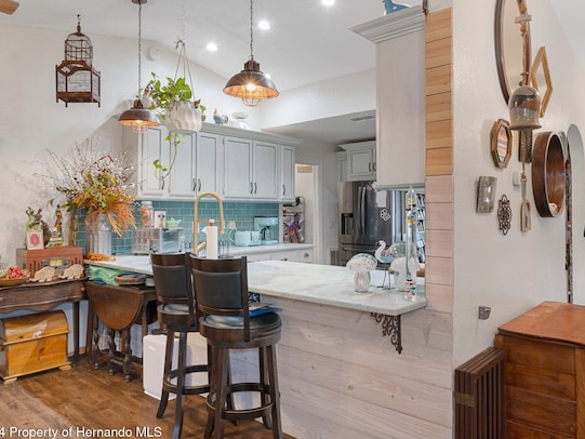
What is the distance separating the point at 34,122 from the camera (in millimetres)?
4063

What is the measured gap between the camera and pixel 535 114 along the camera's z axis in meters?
2.07

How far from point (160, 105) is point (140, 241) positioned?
1923 mm

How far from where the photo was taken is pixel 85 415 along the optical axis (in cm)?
292

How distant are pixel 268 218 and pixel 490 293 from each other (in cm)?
395

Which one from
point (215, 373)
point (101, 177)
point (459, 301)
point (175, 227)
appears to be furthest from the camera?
point (175, 227)

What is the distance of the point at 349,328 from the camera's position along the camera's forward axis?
2.28 m

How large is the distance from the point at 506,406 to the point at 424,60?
1.77 metres

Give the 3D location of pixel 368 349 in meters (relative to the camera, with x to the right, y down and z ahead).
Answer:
(0.37, 0.64, 2.21)

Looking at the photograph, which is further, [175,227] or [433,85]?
[175,227]

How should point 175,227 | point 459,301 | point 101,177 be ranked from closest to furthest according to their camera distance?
point 459,301
point 101,177
point 175,227

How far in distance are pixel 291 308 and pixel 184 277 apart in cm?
62

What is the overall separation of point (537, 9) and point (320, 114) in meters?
2.58

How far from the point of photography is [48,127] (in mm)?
4148

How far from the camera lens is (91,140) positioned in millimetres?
4422

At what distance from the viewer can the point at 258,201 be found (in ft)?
18.8

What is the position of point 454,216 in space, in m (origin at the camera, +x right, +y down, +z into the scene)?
(0.72, -0.01, 1.99)

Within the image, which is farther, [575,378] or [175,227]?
[175,227]

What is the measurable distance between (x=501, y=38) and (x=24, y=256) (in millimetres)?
3813

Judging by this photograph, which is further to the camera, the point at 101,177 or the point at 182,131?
the point at 101,177

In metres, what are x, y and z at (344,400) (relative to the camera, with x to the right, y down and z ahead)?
(0.27, 0.93, 2.31)

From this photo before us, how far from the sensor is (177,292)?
99.9 inches

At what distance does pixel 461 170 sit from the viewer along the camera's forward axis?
2047mm
